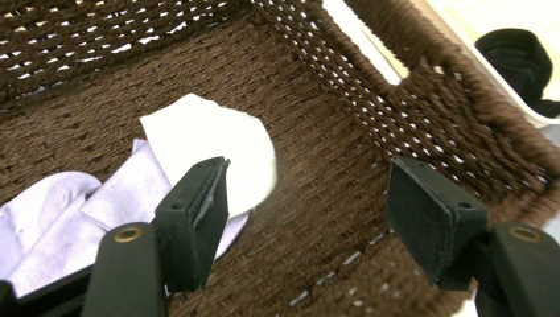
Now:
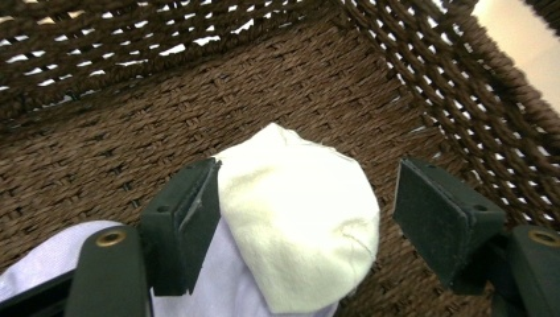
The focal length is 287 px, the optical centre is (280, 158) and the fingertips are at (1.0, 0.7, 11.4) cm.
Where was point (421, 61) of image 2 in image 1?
[308, 44]
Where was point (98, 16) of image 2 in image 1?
[58, 24]
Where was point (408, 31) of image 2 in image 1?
[294, 22]
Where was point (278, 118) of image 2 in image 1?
[205, 94]
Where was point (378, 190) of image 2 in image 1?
[282, 142]
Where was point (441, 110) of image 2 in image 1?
[328, 80]
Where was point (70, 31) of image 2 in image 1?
[38, 35]
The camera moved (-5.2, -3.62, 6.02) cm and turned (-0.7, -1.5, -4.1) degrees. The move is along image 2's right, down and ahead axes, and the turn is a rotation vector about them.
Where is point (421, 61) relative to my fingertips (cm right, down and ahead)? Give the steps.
Match in image 1: (308, 44)
Lens distortion: small
Without the rotation = (308, 44) rotated by (0.7, 1.5, 4.1) degrees = (324, 42)
Parallax in x = 324 − 421 = -97 px
Pixels from centre = 324 − 280 = 44 px
Depth = (focal length × move right − pixels from centre × move ahead) / parallax = (287 × (-5.2) − 44 × 6.02) / (-97) = (-1492.4 − 264.88) / (-97) = -1757.28 / (-97) = 18.1 cm
Right of the camera = (x − centre x) × depth / focal length = (421 − 280) × 18.1 / 287 = 8.9 cm
Down from the camera = (y − centre y) × depth / focal length = (61 − 158) × 18.1 / 287 = -6.1 cm
From the fingertips = (right, down, depth) − fingertips = (8.9, -6.1, 18.1) − (1.0, 0.7, 11.4) = (7.9, -6.8, 6.7) cm
Between the fingers? no
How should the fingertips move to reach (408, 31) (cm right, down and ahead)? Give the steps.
Match in image 1: (294, 22)
Lens distortion: small
Without the rotation = (294, 22) rotated by (0.7, 1.5, 4.1) degrees = (312, 19)
Parallax in x = 312 − 408 = -96 px
Pixels from centre = 312 − 280 = 32 px
Depth = (focal length × move right − pixels from centre × move ahead) / parallax = (287 × (-5.2) − 32 × 6.02) / (-96) = (-1492.4 − 192.64) / (-96) = -1685.04 / (-96) = 17.6 cm
Right of the camera = (x − centre x) × depth / focal length = (408 − 280) × 17.6 / 287 = 7.8 cm
Down from the camera = (y − centre y) × depth / focal length = (31 − 158) × 17.6 / 287 = -7.8 cm
From the fingertips = (right, down, depth) − fingertips = (7.8, -7.8, 17.6) − (1.0, 0.7, 11.4) = (6.8, -8.5, 6.2) cm
Between the fingers? no
